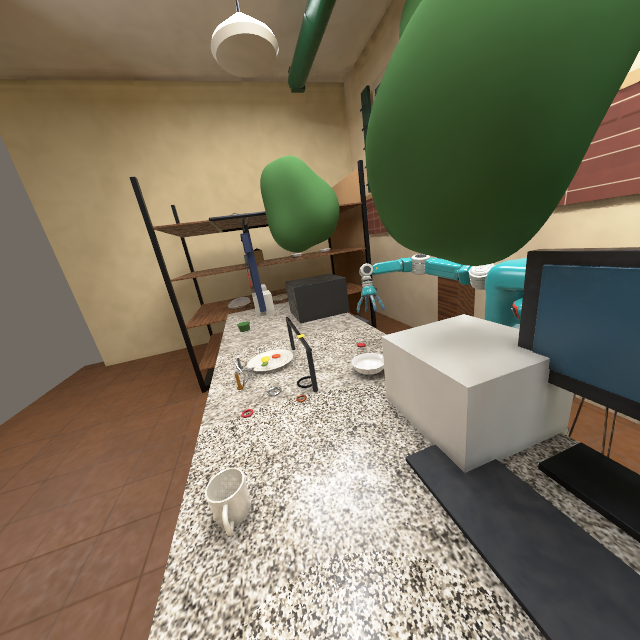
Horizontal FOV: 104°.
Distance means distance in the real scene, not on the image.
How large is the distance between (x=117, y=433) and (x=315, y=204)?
296.1cm

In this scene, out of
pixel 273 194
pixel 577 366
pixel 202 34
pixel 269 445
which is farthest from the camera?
pixel 202 34

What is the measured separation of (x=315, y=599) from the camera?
442mm

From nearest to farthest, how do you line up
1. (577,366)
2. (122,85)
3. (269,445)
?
(577,366) < (269,445) < (122,85)

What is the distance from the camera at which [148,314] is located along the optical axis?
443.8 cm

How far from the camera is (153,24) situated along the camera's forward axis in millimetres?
2839

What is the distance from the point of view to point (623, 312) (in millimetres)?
456

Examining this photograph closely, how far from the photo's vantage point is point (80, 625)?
1.170 meters

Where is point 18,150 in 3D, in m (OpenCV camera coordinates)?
(-4.242, -2.385, 3.465)

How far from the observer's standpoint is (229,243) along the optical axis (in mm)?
4535

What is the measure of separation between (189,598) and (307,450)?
1.255 ft

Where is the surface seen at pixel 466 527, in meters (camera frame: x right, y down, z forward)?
(0.297, 0.420, 0.499)

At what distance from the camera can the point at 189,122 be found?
393.6 centimetres

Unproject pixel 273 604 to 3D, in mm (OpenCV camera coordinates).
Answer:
(-84, 512, 443)

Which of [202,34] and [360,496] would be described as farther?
[202,34]

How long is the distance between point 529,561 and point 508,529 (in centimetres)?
5.1

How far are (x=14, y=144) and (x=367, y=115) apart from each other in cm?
502.8

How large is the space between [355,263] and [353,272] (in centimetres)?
18.0

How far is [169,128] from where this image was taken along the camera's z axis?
3.882m

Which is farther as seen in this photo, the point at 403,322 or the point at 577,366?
the point at 403,322

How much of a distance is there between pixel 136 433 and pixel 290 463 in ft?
8.519

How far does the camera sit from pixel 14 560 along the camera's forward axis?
4.904ft

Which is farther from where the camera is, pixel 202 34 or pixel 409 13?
pixel 202 34
